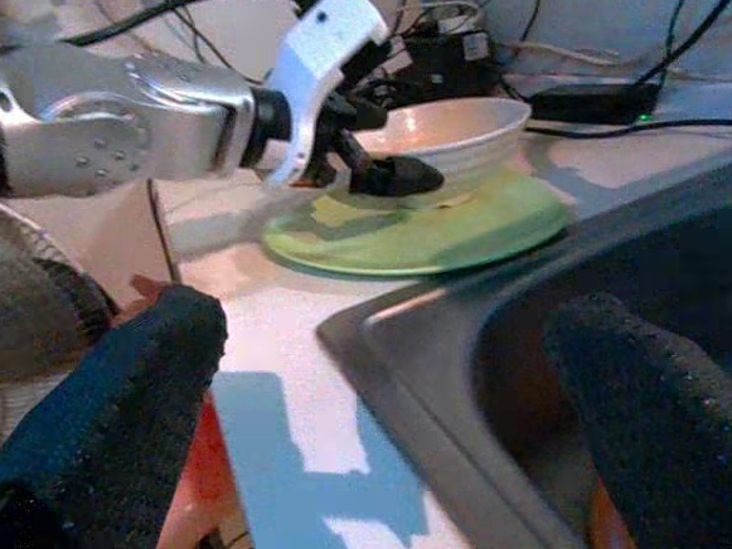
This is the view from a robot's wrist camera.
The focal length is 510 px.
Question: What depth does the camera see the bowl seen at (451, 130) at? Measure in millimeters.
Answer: 459 mm

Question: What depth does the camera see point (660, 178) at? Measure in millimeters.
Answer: 407 mm

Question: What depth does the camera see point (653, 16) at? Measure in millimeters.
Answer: 508 mm

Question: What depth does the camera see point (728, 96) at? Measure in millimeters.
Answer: 476 mm

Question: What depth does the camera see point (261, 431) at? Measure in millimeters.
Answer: 242 mm

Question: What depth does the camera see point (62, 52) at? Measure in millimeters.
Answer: 223 mm

